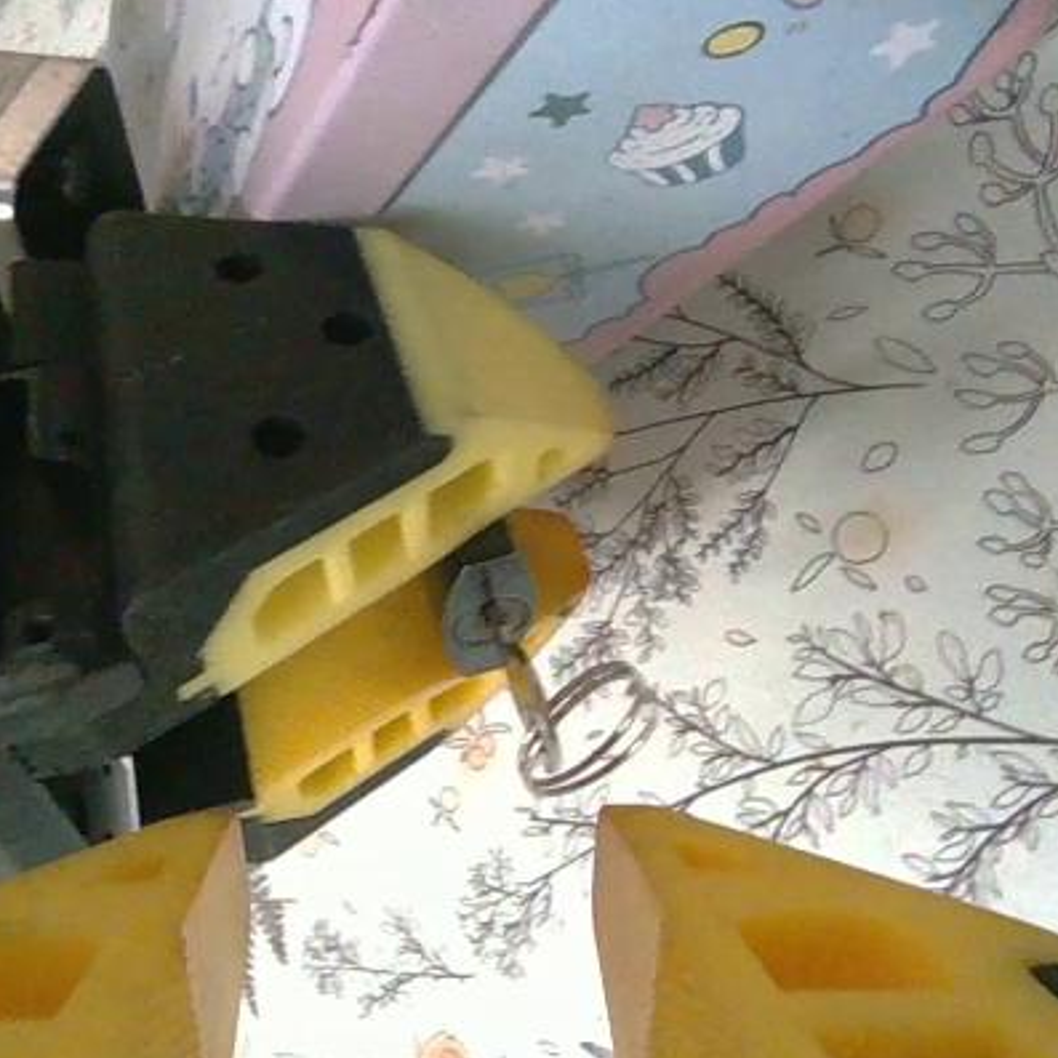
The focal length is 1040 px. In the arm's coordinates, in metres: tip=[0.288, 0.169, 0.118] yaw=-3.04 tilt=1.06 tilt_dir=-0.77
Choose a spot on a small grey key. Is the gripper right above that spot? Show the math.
Small grey key: pixel (486, 616)
Going straight down, the gripper lands at: (924, 814)
Offset right in the picture ≈ -0.023 m
Offset up in the picture ≈ 0.028 m
Picture right, in the arm's axes = (cos(yaw), sin(yaw)) = (cos(-3.04), sin(-3.04)) = (-0.995, -0.101)
Picture up, in the arm's axes = (-sin(yaw), cos(yaw)) = (0.101, -0.995)
Move = offset right × picture right + offset up × picture up = -0.023 × (-0.995, -0.101) + 0.028 × (0.101, -0.995) = (0.026, -0.026) m
Target = tip + move = (0.288, 0.169) + (0.026, -0.026) = (0.314, 0.143) m
Distance to move = √(0.026² + (-0.026)²) = 0.037 m
Lined up (within 0.02 m)? 0.037 ≥ 0.02, so no
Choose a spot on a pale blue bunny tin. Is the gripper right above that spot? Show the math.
Pale blue bunny tin: pixel (803, 70)
Going straight down, the gripper lands at: (924, 814)
Offset right in the picture ≈ 0.031 m (measured in the arm's xy plane; from this camera angle, the point appears left of the landing spot)
Offset up in the picture ≈ 0.082 m
Picture right, in the arm's axes = (cos(yaw), sin(yaw)) = (cos(-3.04), sin(-3.04)) = (-0.995, -0.101)
Picture up, in the arm's axes = (-sin(yaw), cos(yaw)) = (0.101, -0.995)
Move = offset right × picture right + offset up × picture up = 0.031 × (-0.995, -0.101) + 0.082 × (0.101, -0.995) = (-0.023, -0.085) m
Target = tip + move = (0.288, 0.169) + (-0.023, -0.085) = (0.265, 0.084) m
Distance to move = √((-0.023)² + (-0.085)²) = 0.088 m
Lined up (within 0.02 m)? 0.088 ≥ 0.02, so no
